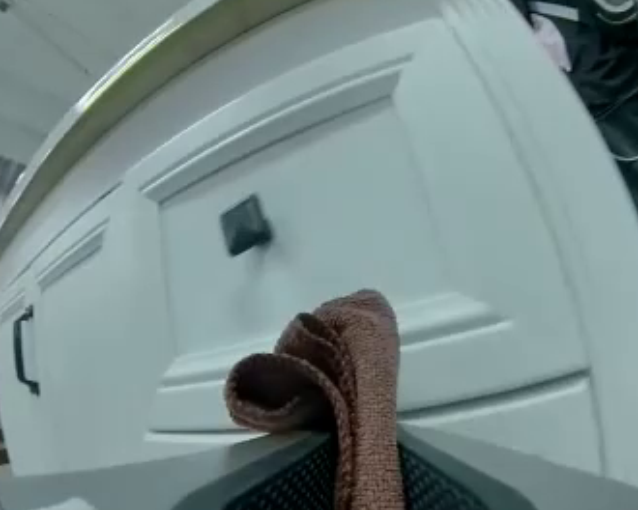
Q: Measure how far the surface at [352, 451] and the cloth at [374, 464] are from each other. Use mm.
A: Somewhere around 8 millimetres.
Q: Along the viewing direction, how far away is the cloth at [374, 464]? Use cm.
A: 7.4 centimetres from the camera.
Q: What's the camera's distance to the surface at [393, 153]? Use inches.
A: It's roughly 6.1 inches from the lens.
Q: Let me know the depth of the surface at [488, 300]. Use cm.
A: 11.8 centimetres, roughly.
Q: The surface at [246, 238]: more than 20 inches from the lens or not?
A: no
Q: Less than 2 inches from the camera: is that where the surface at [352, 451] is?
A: no
